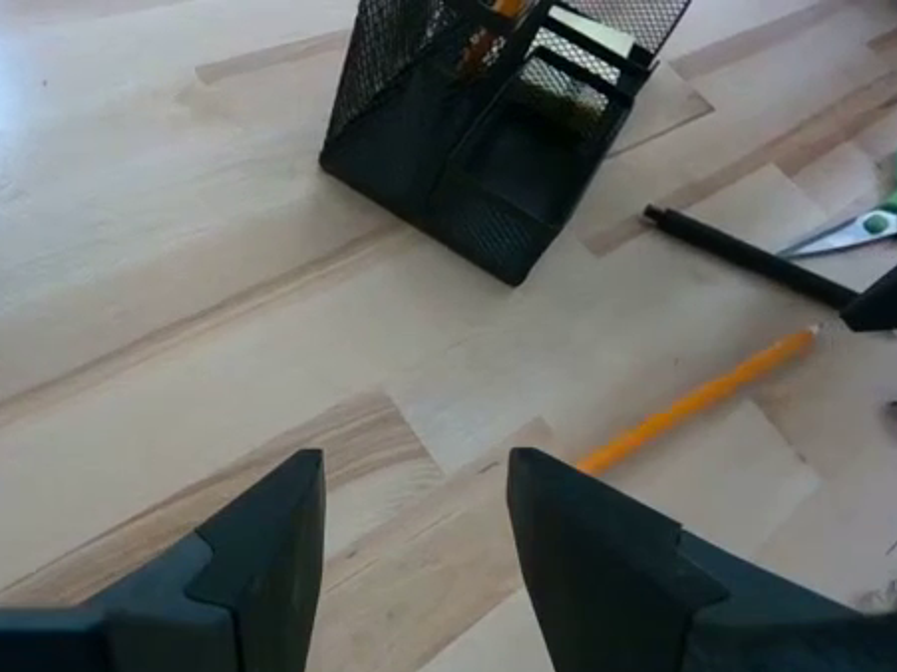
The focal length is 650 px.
<question>How far should the fingers shift up or down, in the wrist frame, to be in line with the organizer seen at (x=440, y=110)? Tell me briefly.</question>
<answer>Nudge it 6.5 centimeters up.</answer>
<question>From the jaws, how far left or right is the organizer seen at (x=440, y=110)? Tell me briefly.</question>
<answer>Around 2.8 centimeters right.</answer>
<question>Lateral shift needed to align the end effector with the orange pencil seen at (x=794, y=346)? Tell me briefly.</question>
<answer>That's 19.1 centimeters right.</answer>
<question>How far in front of the tool tip does the orange pencil seen at (x=794, y=346) sit along the gripper's axis, ignoring sideways offset? Tell me briefly.</question>
<answer>I'd say 18.6 centimeters.</answer>
